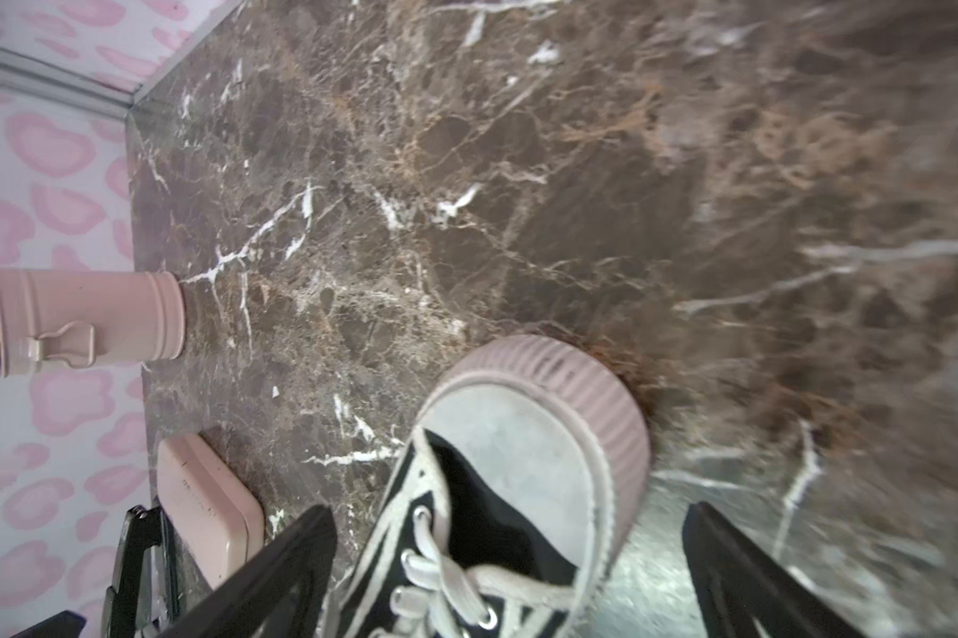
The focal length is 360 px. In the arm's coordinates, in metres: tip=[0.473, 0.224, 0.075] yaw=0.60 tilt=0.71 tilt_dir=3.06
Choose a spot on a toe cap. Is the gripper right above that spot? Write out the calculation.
Toe cap: pixel (514, 442)
Where the gripper would land: (542, 490)
Error right in the picture ≈ -0.010 m
Error up in the picture ≈ 0.013 m
Picture right, in the arm's axes = (cos(yaw), sin(yaw)) = (cos(0.60), sin(0.60)) = (0.825, 0.565)
Picture up, in the arm's axes = (-sin(yaw), cos(yaw)) = (-0.565, 0.825)
Move = error right · picture right + error up · picture up = -0.010 · (0.825, 0.565) + 0.013 · (-0.565, 0.825) = (-0.016, 0.005) m
Target = tip + move = (0.473, 0.224) + (-0.016, 0.005) = (0.457, 0.229) m
Length of the move = √((-0.016)² + 0.005²) = 0.017 m
Lined up (within 0.02 m)? 0.017 < 0.02, so yes
